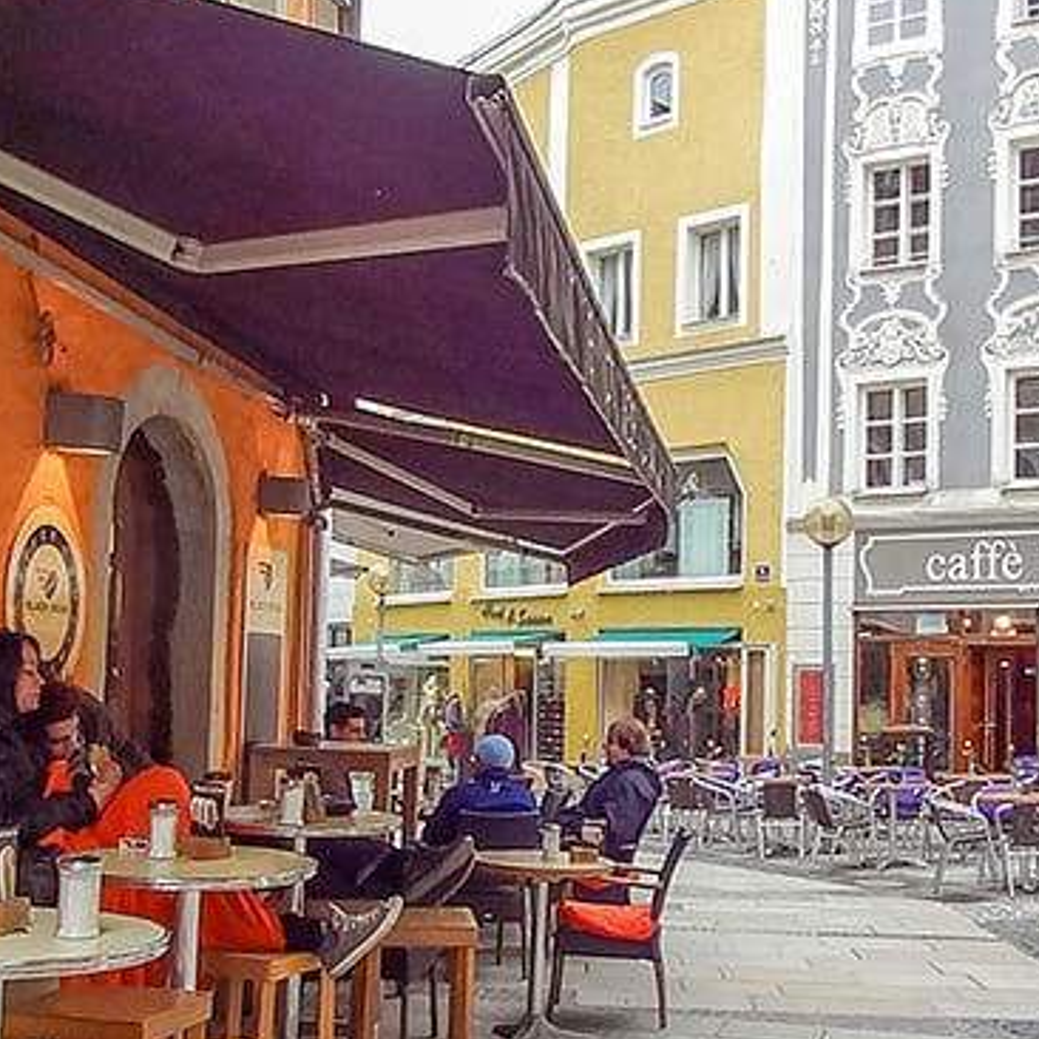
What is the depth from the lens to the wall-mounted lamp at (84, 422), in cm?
543.0
